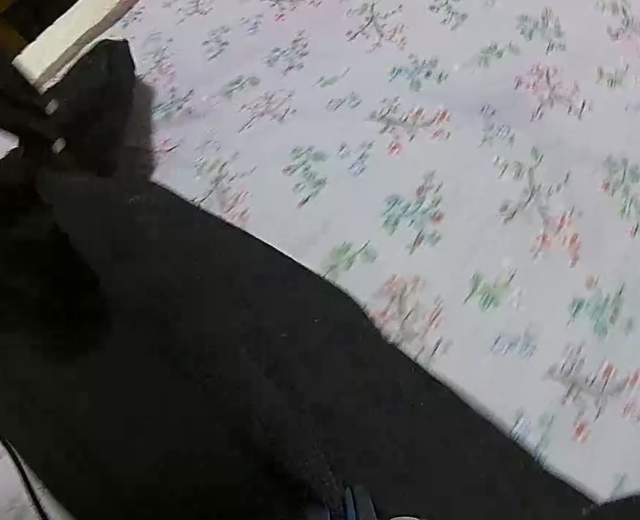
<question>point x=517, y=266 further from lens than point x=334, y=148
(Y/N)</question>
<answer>N</answer>
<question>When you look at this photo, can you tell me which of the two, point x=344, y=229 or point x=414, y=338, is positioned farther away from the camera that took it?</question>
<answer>point x=344, y=229</answer>
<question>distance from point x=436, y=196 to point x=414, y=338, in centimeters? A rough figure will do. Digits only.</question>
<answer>9</answer>
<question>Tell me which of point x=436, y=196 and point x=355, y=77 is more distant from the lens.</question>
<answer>point x=355, y=77</answer>
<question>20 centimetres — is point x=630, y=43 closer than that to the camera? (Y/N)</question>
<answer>N</answer>
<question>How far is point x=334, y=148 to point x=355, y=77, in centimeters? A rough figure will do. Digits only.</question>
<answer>7</answer>
